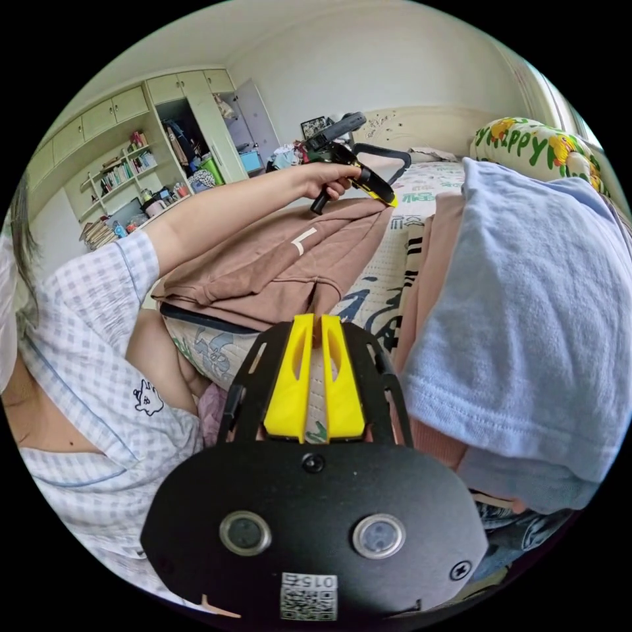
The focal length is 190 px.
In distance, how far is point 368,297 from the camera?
21.7 cm

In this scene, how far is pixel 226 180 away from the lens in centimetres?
192.5

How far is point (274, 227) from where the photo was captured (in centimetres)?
38.6

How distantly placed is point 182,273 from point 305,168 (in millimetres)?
389

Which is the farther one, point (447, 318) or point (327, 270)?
point (327, 270)

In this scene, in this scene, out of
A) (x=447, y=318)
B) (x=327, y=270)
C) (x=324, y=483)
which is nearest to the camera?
(x=324, y=483)

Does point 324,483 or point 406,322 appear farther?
point 406,322

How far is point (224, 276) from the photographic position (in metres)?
0.280

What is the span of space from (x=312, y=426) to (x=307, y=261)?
22.2cm

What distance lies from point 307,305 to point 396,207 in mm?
390

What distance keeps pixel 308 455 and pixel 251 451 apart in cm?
1.8

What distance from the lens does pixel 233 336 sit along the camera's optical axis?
0.843 feet

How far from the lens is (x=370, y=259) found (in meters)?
0.264

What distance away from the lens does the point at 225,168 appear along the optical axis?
1.831 meters

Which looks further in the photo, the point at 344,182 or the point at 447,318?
the point at 344,182

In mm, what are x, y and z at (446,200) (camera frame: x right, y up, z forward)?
(210, 196, 222)

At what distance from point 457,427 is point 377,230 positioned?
31.4 cm

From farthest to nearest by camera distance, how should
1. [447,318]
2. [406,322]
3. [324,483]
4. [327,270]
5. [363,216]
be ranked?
[363,216], [327,270], [406,322], [447,318], [324,483]

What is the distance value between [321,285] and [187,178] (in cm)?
279.6

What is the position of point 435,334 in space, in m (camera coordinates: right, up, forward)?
(0.077, -0.009, 0.107)

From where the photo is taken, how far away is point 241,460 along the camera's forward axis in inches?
1.73

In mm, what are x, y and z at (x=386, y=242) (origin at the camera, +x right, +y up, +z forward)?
(118, 135, 292)

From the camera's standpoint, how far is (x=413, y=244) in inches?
9.69
